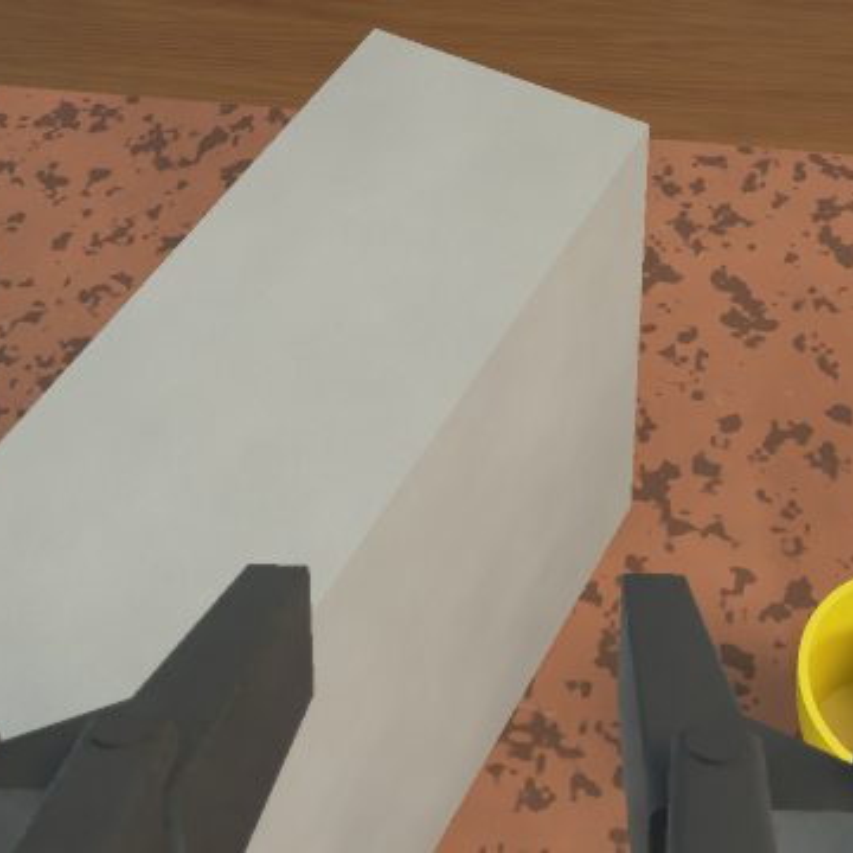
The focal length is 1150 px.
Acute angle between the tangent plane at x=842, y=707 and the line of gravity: 89°
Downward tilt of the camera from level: 57°
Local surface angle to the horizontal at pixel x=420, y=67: 0°
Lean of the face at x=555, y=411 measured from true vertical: 0°
